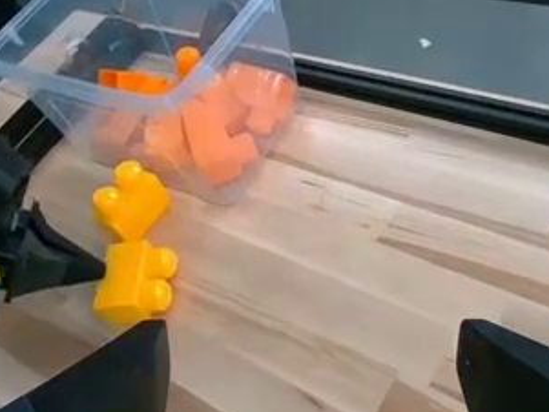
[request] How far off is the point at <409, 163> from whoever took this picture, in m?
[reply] Somewhere near 0.528 metres.
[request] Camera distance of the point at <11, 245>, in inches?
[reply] 17.6 inches or so.
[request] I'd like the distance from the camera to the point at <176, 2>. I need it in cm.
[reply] It's roughly 62.9 centimetres from the lens.
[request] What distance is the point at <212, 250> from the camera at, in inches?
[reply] Looks like 20.8 inches.
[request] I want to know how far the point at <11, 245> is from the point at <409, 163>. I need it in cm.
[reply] Best guess: 33.6 centimetres.
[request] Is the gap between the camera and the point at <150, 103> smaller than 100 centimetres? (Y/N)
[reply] Y
